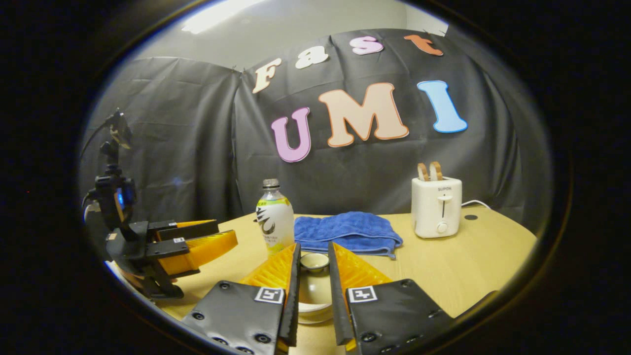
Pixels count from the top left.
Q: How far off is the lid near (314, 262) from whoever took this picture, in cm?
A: 12 centimeters
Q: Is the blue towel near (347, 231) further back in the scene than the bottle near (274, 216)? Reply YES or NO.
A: YES
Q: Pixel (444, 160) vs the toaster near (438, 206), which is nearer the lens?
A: the toaster near (438, 206)
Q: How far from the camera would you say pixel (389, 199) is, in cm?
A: 65 centimeters
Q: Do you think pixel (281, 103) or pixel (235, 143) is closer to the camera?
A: pixel (281, 103)
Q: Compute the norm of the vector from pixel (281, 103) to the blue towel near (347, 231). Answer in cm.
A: 93 centimeters
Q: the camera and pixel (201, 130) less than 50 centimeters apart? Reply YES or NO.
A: NO
